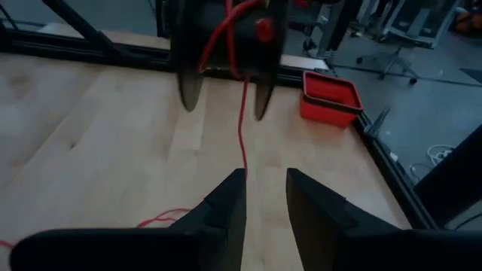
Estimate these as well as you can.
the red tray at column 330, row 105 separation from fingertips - 37.7 cm
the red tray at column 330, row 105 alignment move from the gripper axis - right 14.8 cm / down 4.8 cm
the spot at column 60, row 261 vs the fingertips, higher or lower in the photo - lower
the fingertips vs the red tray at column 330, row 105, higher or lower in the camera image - lower
